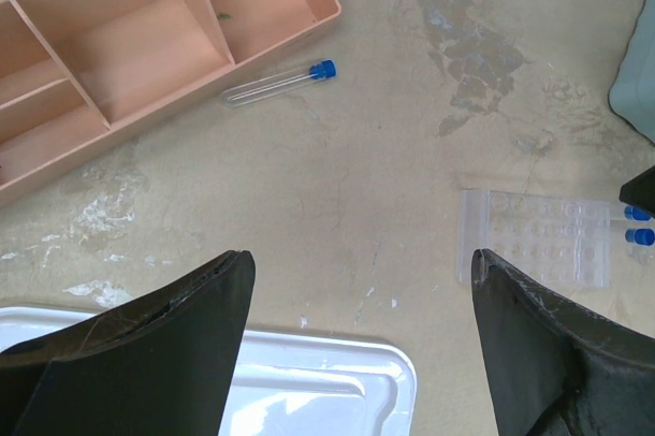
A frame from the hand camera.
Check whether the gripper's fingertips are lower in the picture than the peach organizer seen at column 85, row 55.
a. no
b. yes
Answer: b
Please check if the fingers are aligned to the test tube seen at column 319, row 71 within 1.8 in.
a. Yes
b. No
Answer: b
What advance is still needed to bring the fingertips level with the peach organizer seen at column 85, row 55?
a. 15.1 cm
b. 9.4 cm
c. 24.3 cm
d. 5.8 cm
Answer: a
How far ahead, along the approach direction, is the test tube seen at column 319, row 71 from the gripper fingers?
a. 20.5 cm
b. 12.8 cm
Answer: a
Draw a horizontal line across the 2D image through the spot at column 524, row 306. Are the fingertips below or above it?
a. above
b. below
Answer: a
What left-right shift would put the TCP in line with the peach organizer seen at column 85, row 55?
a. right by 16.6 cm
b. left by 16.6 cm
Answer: b
